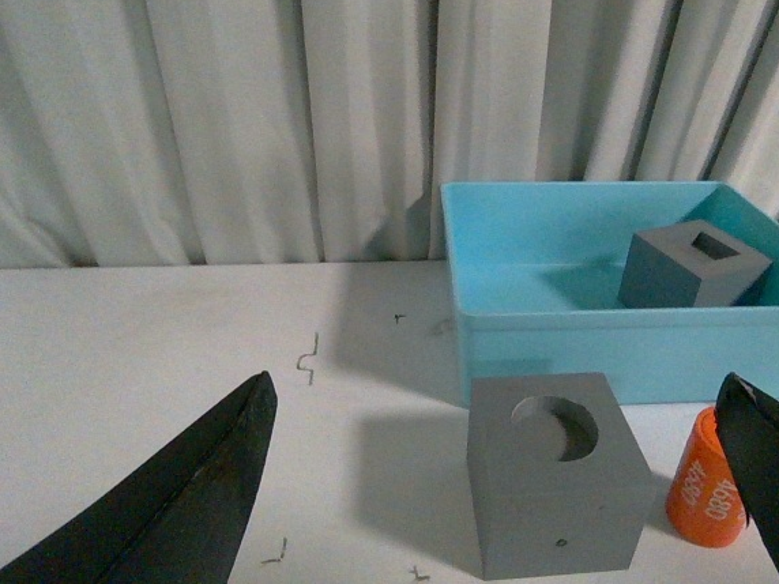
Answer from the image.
Please estimate how far the round-recess cube at <552, 489> lies ahead of the gripper tips along its pointing axis.
=> 10.7cm
As seen by the hand camera, should the hand move up or down to line up on the orange cylinder at <704, 481>?
=> Down
Give me the range from the camera to the orange cylinder at <704, 481>.
=> 31.4cm
